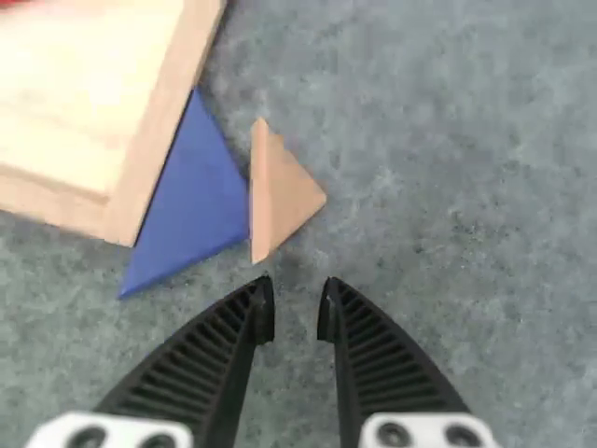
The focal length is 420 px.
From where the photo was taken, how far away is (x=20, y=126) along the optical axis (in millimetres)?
124

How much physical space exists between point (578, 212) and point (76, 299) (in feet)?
0.58

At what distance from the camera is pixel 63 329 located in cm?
12.6

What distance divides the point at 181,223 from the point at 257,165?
0.096ft

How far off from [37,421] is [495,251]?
15.8 centimetres

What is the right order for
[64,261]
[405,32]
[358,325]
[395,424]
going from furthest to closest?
[405,32] > [64,261] > [358,325] > [395,424]

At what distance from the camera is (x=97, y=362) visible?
0.13 meters

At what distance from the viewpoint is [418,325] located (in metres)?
0.15

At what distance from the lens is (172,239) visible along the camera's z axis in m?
0.13

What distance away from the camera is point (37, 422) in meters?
0.12

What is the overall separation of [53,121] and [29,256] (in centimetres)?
4.0

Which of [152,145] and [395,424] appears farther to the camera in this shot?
[152,145]

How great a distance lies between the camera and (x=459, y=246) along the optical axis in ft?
0.49

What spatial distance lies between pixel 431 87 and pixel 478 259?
0.06 m

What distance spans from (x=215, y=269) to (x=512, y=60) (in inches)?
5.21

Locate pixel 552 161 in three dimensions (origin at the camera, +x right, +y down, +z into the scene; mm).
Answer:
(97, -22, 159)

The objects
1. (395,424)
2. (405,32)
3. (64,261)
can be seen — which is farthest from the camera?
(405,32)

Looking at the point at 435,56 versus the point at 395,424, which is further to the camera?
the point at 435,56

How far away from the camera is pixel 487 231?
0.15m

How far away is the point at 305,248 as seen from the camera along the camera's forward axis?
0.461ft

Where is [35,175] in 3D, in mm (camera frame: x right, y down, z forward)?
(-75, -13, 124)

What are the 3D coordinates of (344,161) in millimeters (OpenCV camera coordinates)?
(17, -20, 145)

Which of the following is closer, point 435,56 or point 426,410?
point 426,410
